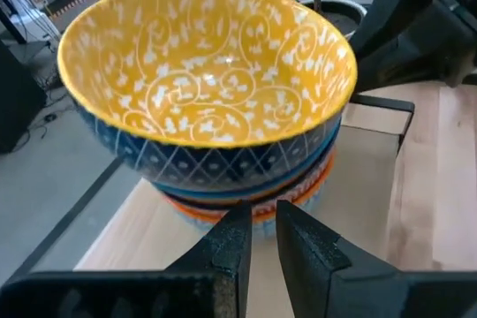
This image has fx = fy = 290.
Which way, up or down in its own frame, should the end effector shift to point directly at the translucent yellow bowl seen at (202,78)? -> up
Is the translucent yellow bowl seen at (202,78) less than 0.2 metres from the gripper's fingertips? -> yes
